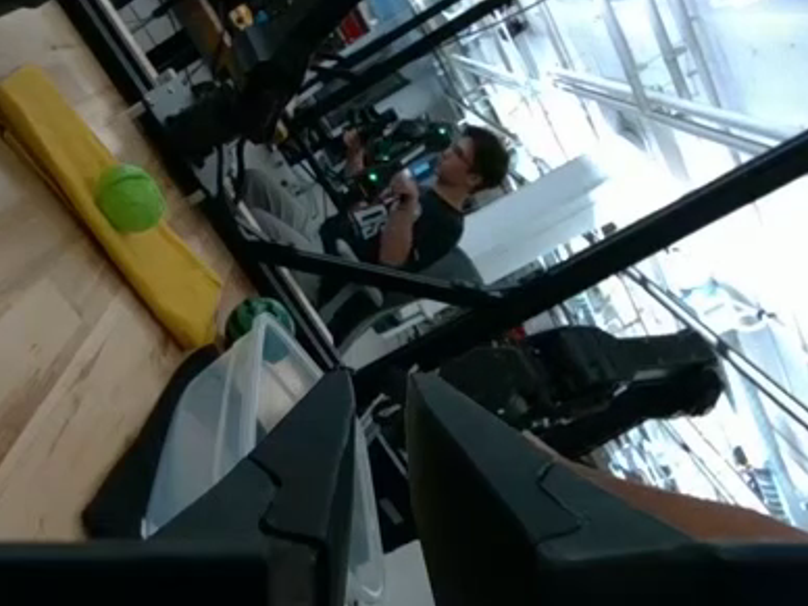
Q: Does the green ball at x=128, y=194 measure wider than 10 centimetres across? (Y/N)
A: N.
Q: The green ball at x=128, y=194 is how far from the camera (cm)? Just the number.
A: 49.6
